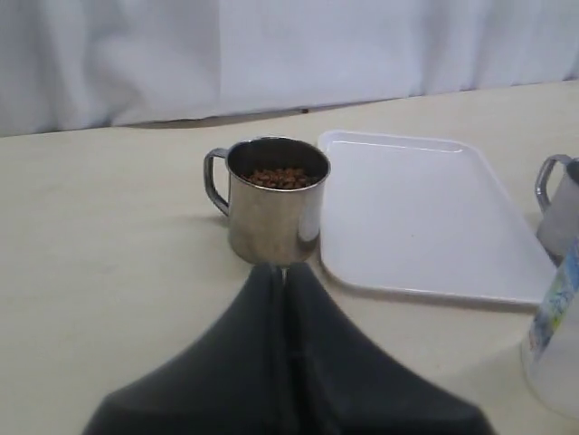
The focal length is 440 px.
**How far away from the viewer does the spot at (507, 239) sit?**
41.0 centimetres

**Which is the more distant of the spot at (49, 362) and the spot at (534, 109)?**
The spot at (534, 109)

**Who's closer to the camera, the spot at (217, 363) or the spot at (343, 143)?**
The spot at (217, 363)

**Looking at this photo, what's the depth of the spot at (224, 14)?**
50.7 centimetres

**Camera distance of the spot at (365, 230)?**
40.9 centimetres

